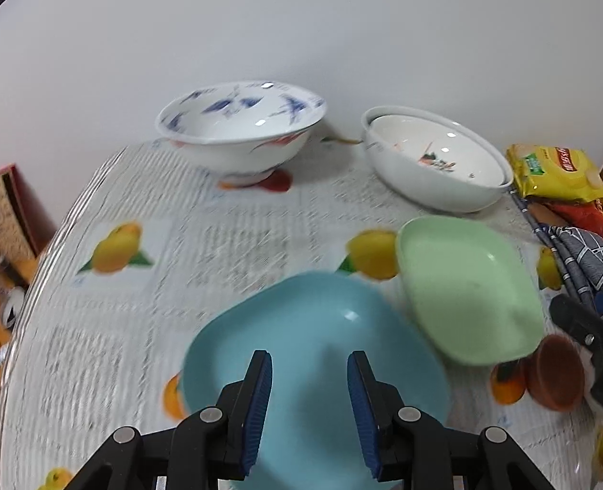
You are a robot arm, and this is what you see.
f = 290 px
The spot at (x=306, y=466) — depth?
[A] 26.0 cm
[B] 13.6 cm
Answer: B
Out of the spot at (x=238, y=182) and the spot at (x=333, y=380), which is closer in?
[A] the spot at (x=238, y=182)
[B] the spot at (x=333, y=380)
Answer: B
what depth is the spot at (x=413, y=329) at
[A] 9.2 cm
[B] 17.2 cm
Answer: B
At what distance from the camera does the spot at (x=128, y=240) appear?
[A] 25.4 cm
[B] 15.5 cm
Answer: A
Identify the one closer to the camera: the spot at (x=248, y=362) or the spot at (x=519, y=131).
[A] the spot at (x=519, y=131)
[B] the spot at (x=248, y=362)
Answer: B
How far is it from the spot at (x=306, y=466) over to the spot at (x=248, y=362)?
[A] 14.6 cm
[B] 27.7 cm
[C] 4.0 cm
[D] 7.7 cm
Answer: D
